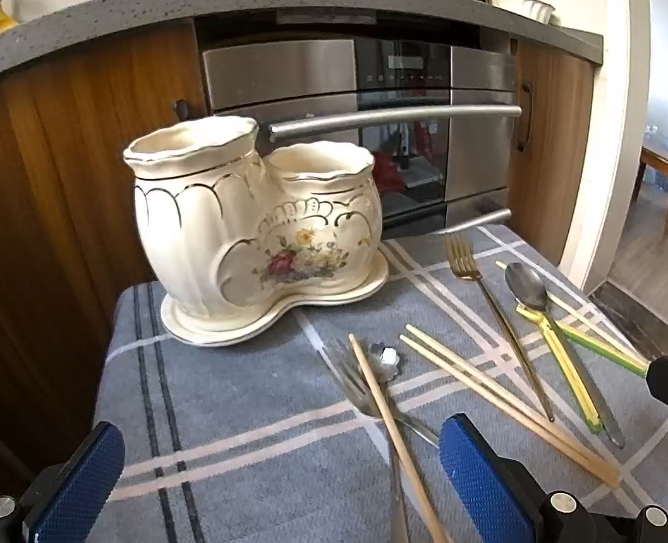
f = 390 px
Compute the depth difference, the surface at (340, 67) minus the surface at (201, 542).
Along the optical axis, the surface at (340, 67) is offset behind the surface at (201, 542) by 30.8 cm.
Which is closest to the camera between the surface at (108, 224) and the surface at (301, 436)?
Checking the surface at (108, 224) against the surface at (301, 436), the one with less depth is the surface at (301, 436).
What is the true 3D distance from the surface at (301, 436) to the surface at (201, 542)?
From the surface at (301, 436) to the surface at (201, 542) it is 8.6 cm.
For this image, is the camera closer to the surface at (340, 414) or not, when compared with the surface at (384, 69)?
Yes.
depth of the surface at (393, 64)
The surface at (393, 64) sits 50.1 cm from the camera.
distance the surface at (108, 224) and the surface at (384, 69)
Taking depth into account, the surface at (108, 224) and the surface at (384, 69) are 41.6 cm apart.
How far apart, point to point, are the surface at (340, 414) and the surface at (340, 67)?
The real-world distance between the surface at (340, 414) and the surface at (340, 67) is approximately 42.5 cm.
